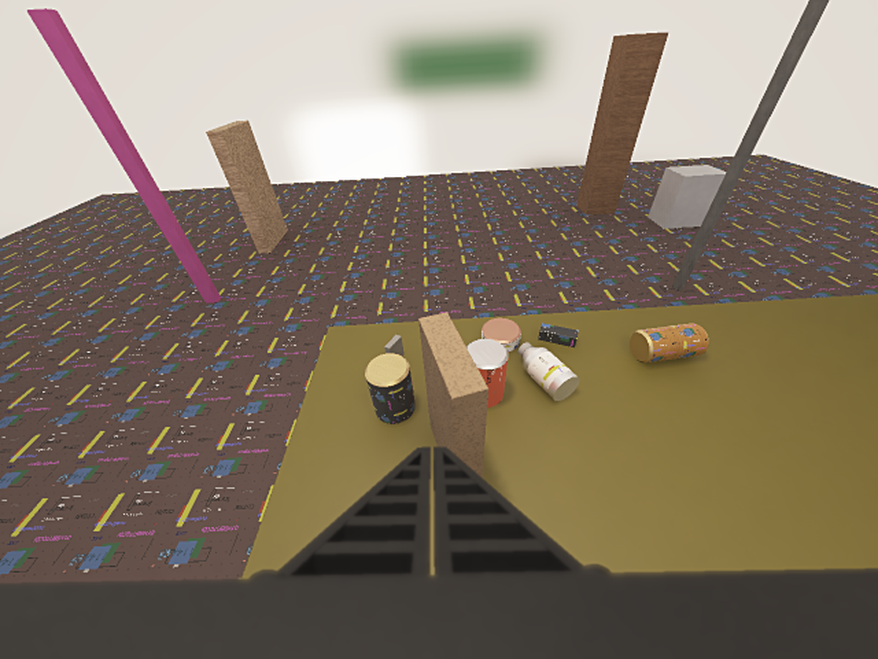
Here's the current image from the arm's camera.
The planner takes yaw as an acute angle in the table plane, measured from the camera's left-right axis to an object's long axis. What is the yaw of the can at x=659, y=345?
8 degrees
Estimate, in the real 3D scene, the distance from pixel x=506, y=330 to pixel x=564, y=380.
18.2 centimeters
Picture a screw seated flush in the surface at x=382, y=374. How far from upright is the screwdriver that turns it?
0 degrees
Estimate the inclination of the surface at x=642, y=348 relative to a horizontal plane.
89 degrees
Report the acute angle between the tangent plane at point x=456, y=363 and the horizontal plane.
0 degrees
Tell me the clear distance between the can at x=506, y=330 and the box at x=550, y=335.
4.1 centimeters
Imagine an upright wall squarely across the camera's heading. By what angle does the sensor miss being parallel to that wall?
40 degrees
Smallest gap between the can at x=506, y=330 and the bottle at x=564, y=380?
2.6 centimeters
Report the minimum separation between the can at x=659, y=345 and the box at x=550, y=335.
10.1 centimeters
